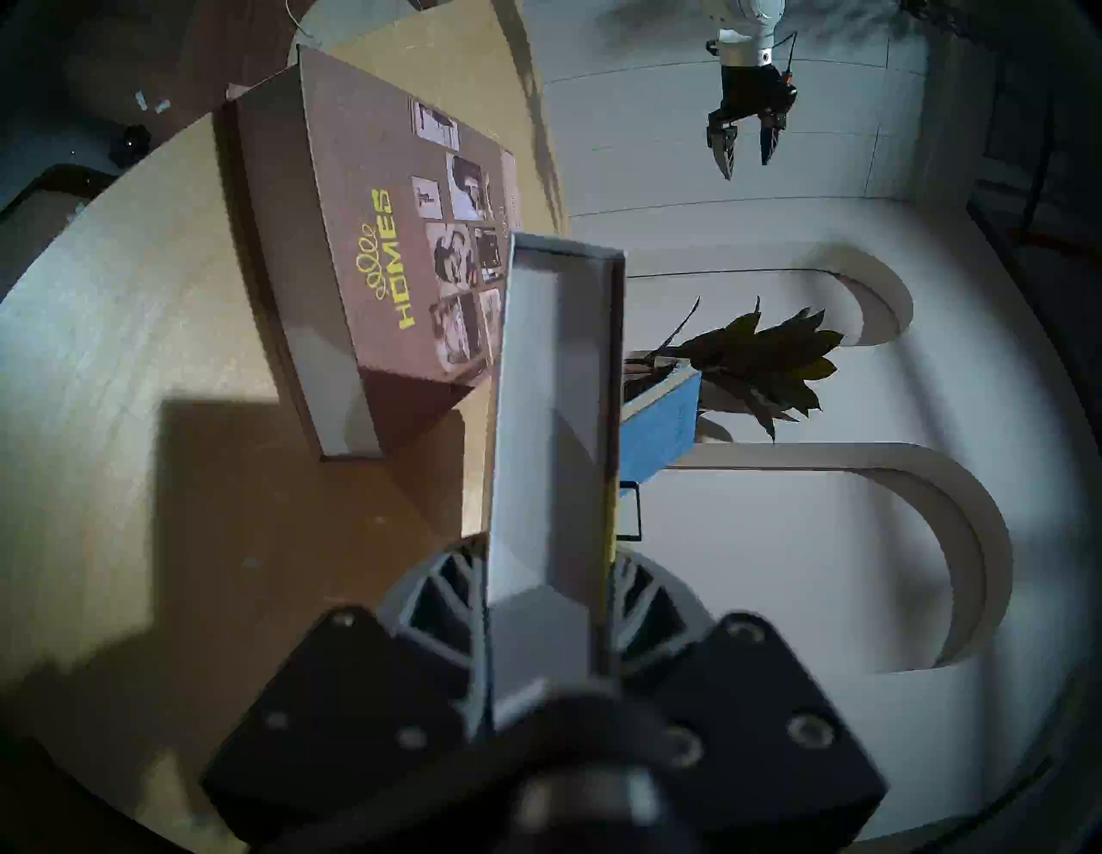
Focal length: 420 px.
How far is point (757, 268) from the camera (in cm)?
227.6
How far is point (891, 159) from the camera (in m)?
1.93
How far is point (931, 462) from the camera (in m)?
1.38
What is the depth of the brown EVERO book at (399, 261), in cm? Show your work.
Physical size ≈ 17.1 cm
Endpoints: (356, 68), (436, 420)
Size in pixels = sqrt((436 - 356)^2 + (420 - 68)^2) = 361 px
Depth = focal length * physical size / size in pixels = 420 * 17.1 / 361 = 19.9 cm
